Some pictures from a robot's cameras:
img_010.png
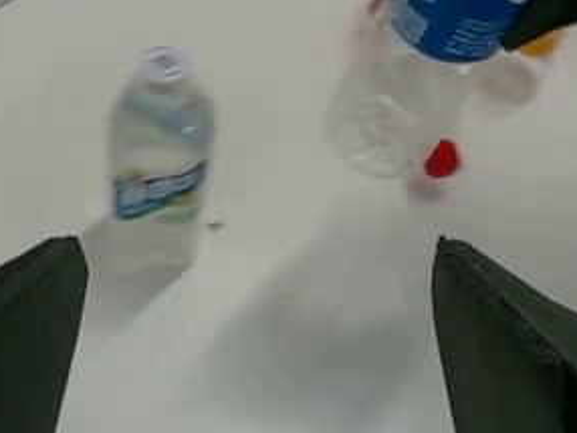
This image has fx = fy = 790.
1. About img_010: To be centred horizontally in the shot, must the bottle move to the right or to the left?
right
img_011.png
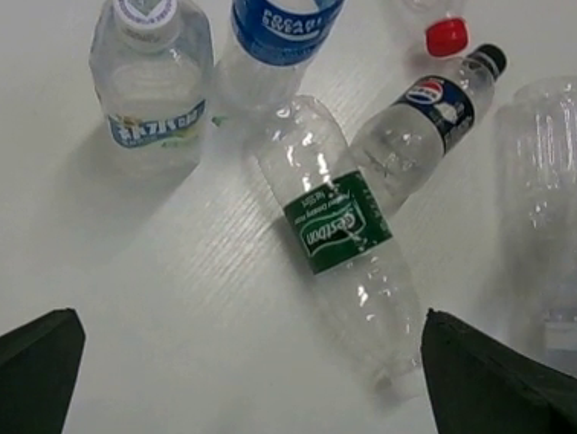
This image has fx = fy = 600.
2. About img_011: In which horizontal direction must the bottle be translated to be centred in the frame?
left
